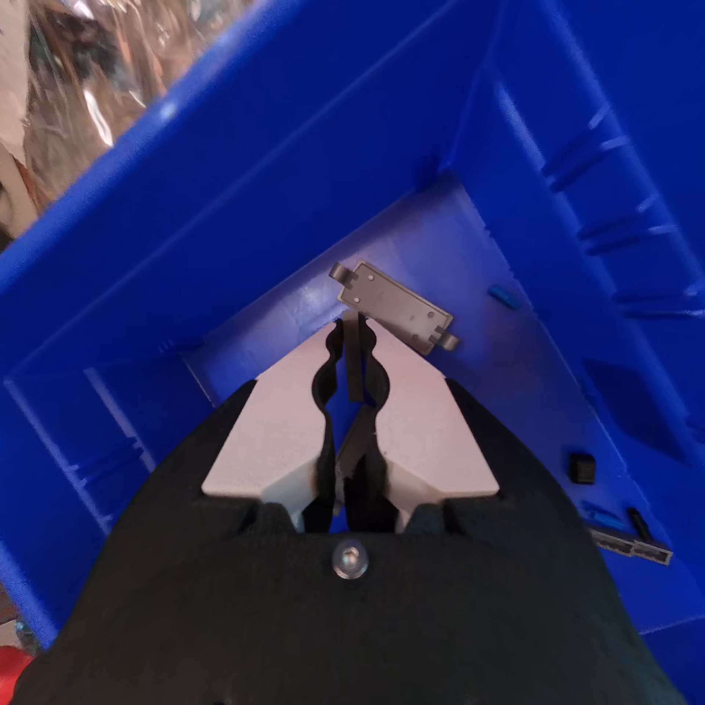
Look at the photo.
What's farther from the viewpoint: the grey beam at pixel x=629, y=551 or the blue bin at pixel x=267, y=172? the grey beam
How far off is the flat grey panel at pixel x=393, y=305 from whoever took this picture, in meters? about 0.153 meters
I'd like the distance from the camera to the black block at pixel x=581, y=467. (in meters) about 0.145 meters
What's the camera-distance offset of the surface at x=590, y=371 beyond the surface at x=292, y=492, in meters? about 0.064 meters
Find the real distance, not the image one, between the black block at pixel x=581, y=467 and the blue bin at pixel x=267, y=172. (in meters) about 0.185 meters
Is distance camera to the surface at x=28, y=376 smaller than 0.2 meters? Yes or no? yes
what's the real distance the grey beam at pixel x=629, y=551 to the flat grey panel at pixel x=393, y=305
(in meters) about 0.169 meters
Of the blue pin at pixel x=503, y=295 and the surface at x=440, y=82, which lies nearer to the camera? the surface at x=440, y=82
